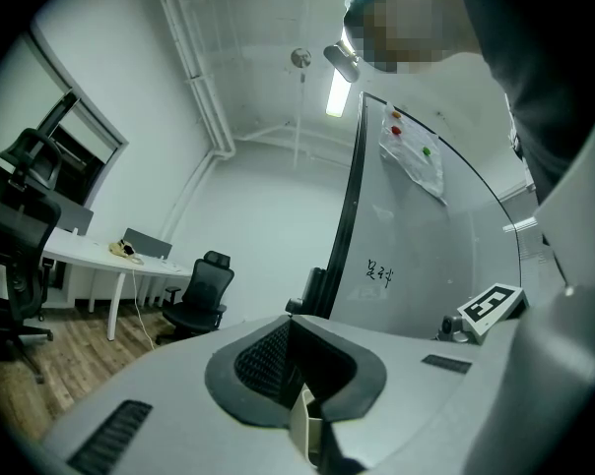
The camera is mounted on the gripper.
Which has the lower depth value, the spot at (334,154) or the spot at (196,121)?
[A] the spot at (334,154)
[B] the spot at (196,121)
[B] the spot at (196,121)
Compared to the spot at (412,334), how much farther from the lens is the spot at (341,179)?
[A] 7.2 ft
[B] 14.2 ft
[C] 3.7 ft
[A] 7.2 ft
What's the depth of the spot at (364,291) in this frame?
[A] 0.6 ft
[B] 1.3 ft
[A] 0.6 ft
Depth to the spot at (193,185), please.
[A] 6.6 ft
[B] 10.8 ft
[A] 6.6 ft
depth from camera for the spot at (242,284)
[A] 6.0 ft
[B] 3.7 ft
[A] 6.0 ft
How long would a straight line from the spot at (412,334) to the spot at (364,291) be?
[A] 1.8 ft
[B] 0.9 ft
[C] 0.4 ft
[C] 0.4 ft
